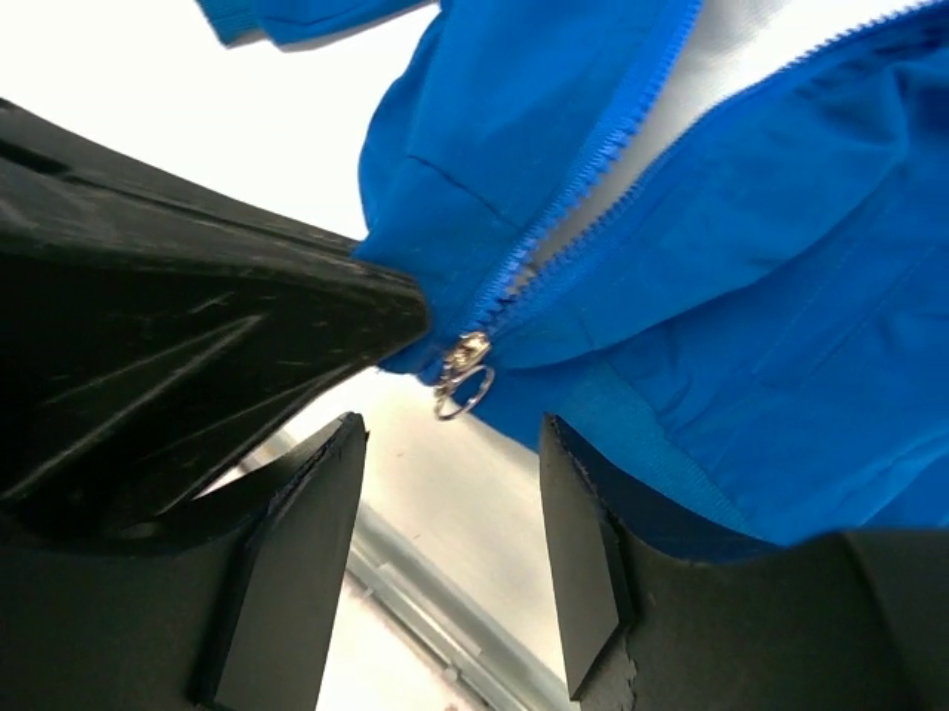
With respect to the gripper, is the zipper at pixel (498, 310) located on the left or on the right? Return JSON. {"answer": "right"}
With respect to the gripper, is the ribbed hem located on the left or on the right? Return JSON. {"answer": "left"}
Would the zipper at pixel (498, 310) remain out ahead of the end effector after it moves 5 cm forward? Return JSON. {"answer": false}
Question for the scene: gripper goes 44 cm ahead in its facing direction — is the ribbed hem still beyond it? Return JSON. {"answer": false}
